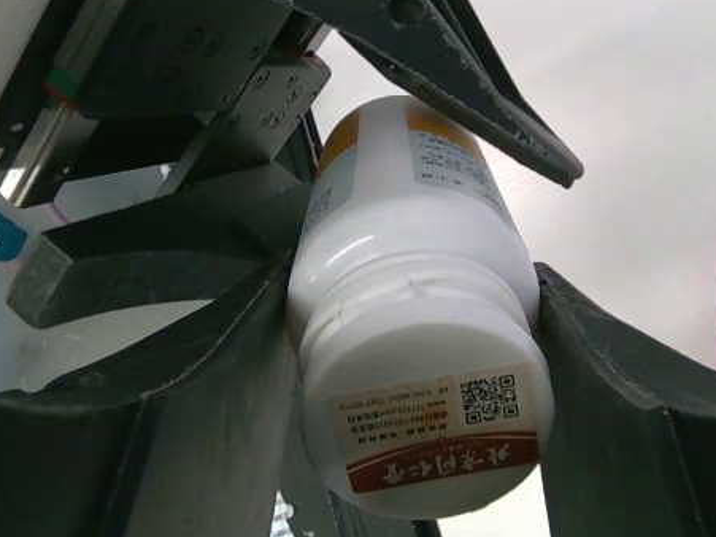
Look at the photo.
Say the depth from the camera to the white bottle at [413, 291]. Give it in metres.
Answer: 0.096 metres
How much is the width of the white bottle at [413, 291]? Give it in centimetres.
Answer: 4.7 centimetres
